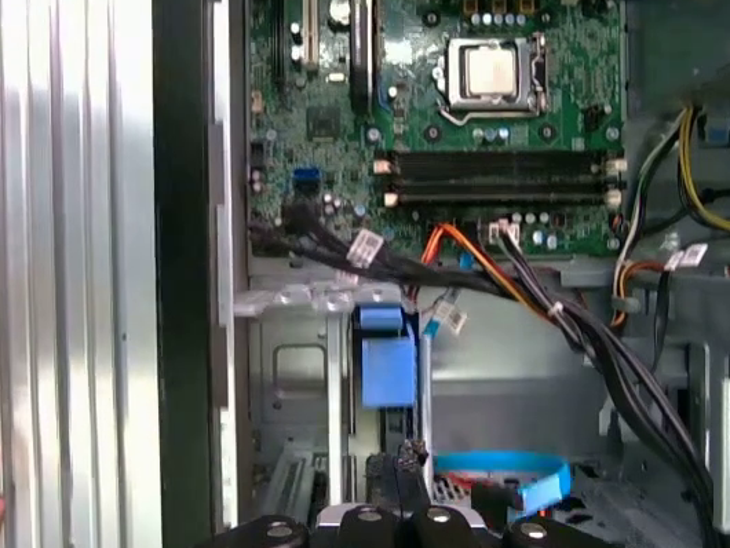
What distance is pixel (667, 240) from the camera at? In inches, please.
Roughly 14.4 inches
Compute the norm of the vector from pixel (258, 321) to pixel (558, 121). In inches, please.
Roughly 9.4 inches
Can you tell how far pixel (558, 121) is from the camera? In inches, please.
Roughly 14.0 inches
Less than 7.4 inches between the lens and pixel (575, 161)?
No
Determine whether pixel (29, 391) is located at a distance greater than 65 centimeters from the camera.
No
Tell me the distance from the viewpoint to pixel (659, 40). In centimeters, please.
Roughly 32.6 centimeters
